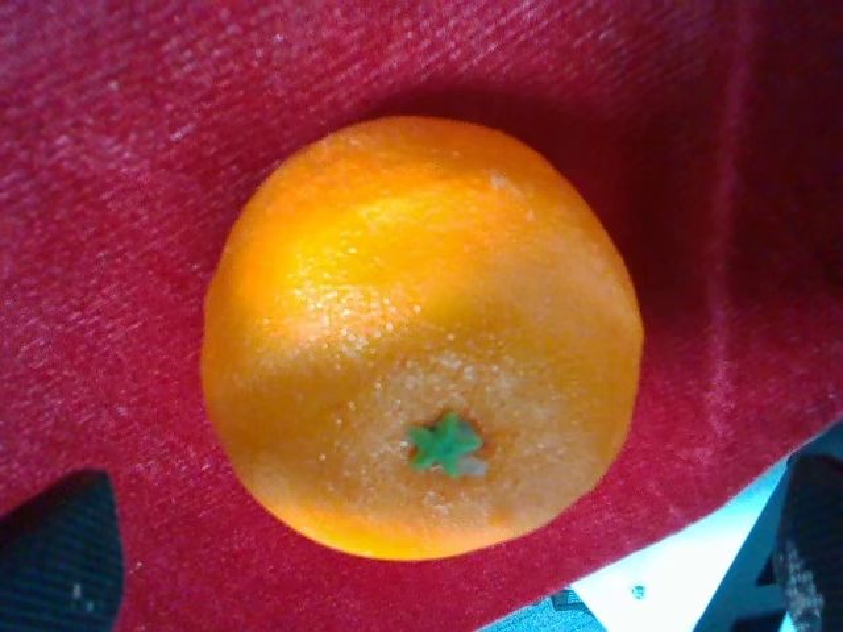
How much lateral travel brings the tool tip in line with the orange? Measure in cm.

Estimate: 0.4 cm left.

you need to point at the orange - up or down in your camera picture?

In the picture, up.

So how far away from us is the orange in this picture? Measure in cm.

It's 10.8 cm away.

